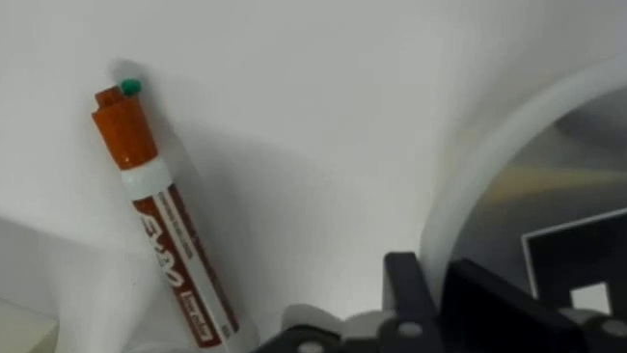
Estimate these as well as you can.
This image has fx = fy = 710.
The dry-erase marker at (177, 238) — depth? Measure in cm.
26.6
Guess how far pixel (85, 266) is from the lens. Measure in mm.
296
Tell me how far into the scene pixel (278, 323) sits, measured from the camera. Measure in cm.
29.0
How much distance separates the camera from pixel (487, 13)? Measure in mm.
232
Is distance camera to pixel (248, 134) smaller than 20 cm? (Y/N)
N.
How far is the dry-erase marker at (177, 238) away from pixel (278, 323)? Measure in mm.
58
